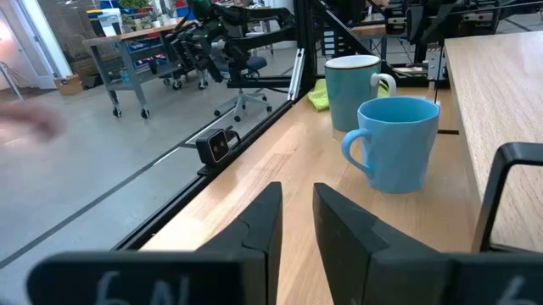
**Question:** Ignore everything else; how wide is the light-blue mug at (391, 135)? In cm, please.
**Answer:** about 9 centimeters

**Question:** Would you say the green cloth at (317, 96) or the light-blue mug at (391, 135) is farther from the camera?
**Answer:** the green cloth

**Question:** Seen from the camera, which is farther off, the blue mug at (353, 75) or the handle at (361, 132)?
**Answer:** the blue mug

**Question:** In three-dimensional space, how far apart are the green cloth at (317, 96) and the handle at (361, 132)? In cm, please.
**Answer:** about 37 centimeters

